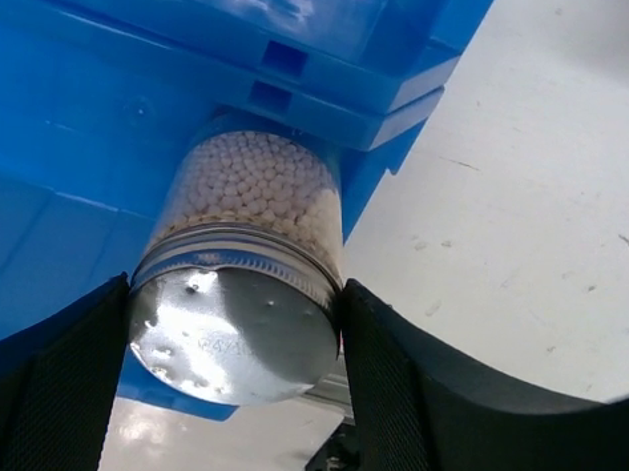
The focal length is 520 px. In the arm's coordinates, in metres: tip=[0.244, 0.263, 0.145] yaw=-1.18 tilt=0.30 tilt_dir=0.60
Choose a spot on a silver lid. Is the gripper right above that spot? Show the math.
Silver lid: at (232, 325)
Where the gripper would land: (234, 288)
Offset right in the picture: about 0.002 m
Offset up in the picture: about 0.006 m, after correcting for the viewing angle (in raw pixels, the point is below the landing spot)
Picture right, in the arm's axes = (cos(yaw), sin(yaw)) = (cos(-1.18), sin(-1.18)) = (0.381, -0.925)
Picture up, in the arm's axes = (-sin(yaw), cos(yaw)) = (0.925, 0.381)
Move = offset right * picture right + offset up * picture up = 0.002 * (0.381, -0.925) + 0.006 * (0.925, 0.381) = (0.006, 0.000) m
Goal = tip + move = (0.244, 0.263) + (0.006, 0.000) = (0.250, 0.263) m
Distance to move = sqrt(0.006^2 + 0.000^2) = 0.006 m
Lined up (within 0.02 m)? 0.006 < 0.02, so yes
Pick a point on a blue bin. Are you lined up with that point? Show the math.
Blue bin: at (350, 8)
Where the gripper would land: (234, 288)
Offset right in the picture: about 0.035 m
Offset up in the picture: about 0.058 m
Picture right, in the arm's axes = (cos(yaw), sin(yaw)) = (cos(-1.18), sin(-1.18)) = (0.381, -0.925)
Picture up, in the arm's axes = (-sin(yaw), cos(yaw)) = (0.925, 0.381)
Move = offset right * picture right + offset up * picture up = 0.035 * (0.381, -0.925) + 0.058 * (0.925, 0.381) = (0.067, -0.010) m
Goal = tip + move = (0.244, 0.263) + (0.067, -0.010) = (0.311, 0.253) m
Distance to move = sqrt(0.067^2 + (-0.010)^2) = 0.068 m
Lined up (within 0.02 m)? 0.068 >= 0.02, so no
